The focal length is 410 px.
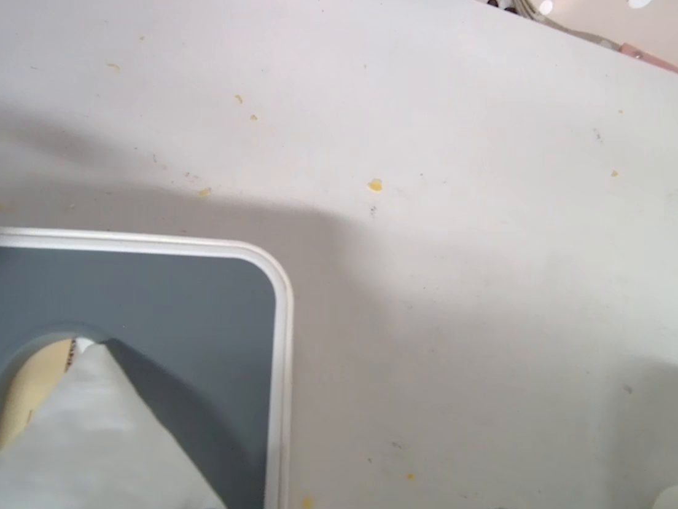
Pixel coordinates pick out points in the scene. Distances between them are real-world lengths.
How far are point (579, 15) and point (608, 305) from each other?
23.2 centimetres

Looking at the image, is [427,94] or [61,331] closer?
[61,331]

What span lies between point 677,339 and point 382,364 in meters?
0.159

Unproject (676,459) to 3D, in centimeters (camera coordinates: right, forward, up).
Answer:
(15.8, 18.1, -9.0)

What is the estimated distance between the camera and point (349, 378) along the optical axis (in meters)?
0.178

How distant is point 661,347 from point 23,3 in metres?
0.377

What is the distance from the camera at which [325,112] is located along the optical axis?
238 mm

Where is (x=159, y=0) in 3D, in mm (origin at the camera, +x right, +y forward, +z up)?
(-103, 255, 134)

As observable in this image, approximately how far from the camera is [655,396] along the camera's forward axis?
0.193 m

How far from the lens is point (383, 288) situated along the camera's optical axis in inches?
7.80

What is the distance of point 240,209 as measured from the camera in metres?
0.205

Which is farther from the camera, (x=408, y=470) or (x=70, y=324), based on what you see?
(x=408, y=470)

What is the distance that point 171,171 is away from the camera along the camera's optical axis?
210 mm

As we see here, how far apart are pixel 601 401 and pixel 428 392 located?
8.6 cm

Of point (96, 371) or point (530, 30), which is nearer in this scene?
point (96, 371)

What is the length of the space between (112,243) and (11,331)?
3.4 centimetres

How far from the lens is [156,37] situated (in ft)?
0.799

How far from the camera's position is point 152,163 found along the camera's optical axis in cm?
21.0

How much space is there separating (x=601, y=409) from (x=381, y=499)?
0.370 feet

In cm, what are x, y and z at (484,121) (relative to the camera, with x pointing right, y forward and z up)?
(8.7, 25.1, 7.2)

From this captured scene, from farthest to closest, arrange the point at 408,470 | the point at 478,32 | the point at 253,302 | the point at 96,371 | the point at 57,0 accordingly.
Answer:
1. the point at 478,32
2. the point at 57,0
3. the point at 408,470
4. the point at 253,302
5. the point at 96,371

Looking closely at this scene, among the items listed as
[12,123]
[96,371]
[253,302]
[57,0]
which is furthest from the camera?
[57,0]

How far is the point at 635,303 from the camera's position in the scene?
21.3 cm
